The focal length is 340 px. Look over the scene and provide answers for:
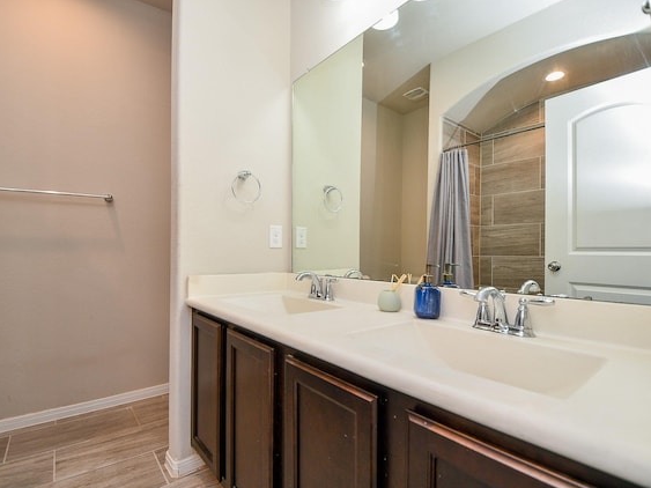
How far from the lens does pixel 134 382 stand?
2.20 metres

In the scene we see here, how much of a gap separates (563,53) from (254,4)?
1.49 meters

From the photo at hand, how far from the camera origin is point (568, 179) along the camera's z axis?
93 cm

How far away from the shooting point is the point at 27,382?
1.85 meters

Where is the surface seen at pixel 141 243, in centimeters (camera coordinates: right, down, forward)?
(-126, 0, 223)

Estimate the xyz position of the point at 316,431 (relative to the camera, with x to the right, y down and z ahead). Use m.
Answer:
(-0.02, 0.44, 0.79)

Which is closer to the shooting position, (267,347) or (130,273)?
(267,347)

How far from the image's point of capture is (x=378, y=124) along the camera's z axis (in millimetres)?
1466

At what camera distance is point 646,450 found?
38 centimetres

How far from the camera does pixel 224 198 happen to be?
1.63 meters

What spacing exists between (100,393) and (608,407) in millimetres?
2533

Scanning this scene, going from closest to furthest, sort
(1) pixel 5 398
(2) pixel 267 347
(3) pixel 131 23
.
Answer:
1. (2) pixel 267 347
2. (1) pixel 5 398
3. (3) pixel 131 23

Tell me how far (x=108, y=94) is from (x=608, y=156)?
100 inches

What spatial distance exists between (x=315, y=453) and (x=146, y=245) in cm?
196

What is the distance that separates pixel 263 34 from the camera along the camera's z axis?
1.77 meters

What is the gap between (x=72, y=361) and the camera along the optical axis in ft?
6.51

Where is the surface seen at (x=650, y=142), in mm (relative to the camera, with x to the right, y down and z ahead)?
(742, -232, 807)

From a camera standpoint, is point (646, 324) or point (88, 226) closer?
point (646, 324)

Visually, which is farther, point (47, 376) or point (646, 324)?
point (47, 376)

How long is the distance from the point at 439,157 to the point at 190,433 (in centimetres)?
160

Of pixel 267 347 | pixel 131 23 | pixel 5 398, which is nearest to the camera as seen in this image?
pixel 267 347

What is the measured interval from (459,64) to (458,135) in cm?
26

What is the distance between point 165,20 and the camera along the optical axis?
2308 mm
